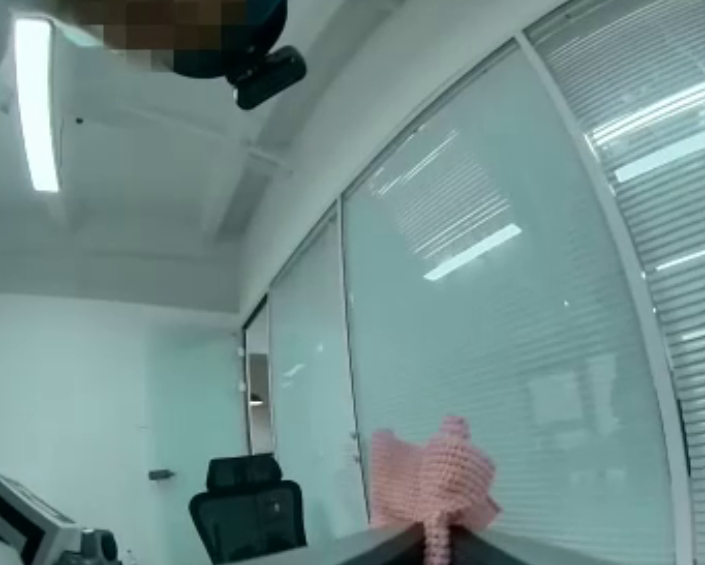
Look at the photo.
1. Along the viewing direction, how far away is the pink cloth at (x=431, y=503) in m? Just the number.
0.084
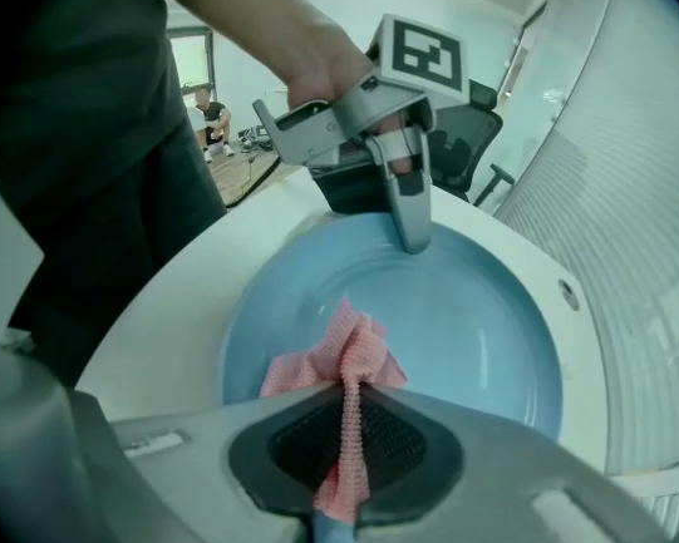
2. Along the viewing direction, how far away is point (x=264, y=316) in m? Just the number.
0.117
